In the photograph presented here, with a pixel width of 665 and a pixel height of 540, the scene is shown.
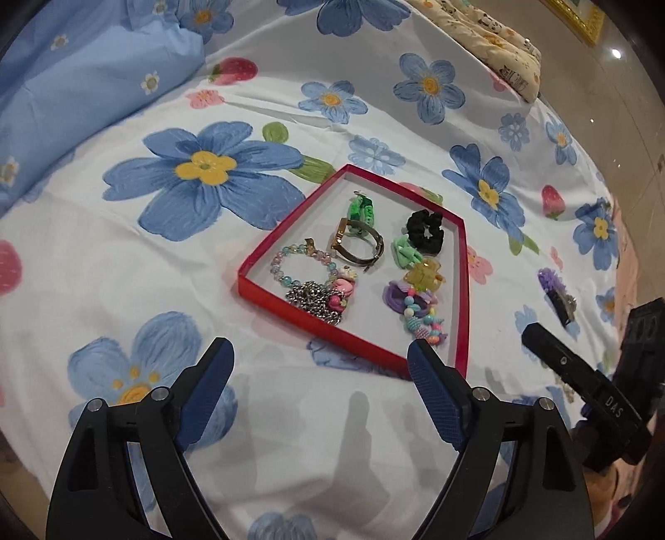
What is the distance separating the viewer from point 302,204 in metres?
0.286

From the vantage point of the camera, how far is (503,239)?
1.356 feet

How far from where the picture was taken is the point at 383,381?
0.161m

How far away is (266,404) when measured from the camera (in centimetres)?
12.1

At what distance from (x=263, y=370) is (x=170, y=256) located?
14.2 centimetres

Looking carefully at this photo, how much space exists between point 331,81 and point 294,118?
147mm

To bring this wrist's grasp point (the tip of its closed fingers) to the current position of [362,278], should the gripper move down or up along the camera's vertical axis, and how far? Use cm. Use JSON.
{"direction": "up", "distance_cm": 3.0}

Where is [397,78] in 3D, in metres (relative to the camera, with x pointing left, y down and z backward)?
(-0.165, -0.420, -0.417)

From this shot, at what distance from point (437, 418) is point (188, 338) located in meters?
0.137

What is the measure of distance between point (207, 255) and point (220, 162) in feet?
0.567

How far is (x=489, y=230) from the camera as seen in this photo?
41.5cm

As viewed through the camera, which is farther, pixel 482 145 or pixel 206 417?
pixel 482 145

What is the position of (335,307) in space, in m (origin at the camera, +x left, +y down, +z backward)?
(-0.013, 0.029, -0.222)

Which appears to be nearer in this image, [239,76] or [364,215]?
[364,215]

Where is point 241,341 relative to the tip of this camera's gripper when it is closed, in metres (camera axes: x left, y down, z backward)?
(0.050, 0.008, -0.022)

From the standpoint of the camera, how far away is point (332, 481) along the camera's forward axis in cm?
10.2

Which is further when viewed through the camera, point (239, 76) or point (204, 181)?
point (239, 76)

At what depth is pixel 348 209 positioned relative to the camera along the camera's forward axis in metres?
0.336

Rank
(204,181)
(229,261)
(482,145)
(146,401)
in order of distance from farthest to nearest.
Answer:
(482,145) > (204,181) > (229,261) > (146,401)

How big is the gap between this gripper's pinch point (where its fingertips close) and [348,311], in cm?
10.9

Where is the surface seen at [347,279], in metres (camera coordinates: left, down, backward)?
(-0.027, 0.006, -0.256)

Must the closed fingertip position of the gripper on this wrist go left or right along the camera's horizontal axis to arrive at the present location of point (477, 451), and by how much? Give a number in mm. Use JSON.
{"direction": "right", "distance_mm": 42}

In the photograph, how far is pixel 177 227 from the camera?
0.231m

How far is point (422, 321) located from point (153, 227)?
292 millimetres

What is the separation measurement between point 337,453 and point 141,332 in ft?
0.467

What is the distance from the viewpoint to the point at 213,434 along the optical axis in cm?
10.2

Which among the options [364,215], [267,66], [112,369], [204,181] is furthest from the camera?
[267,66]
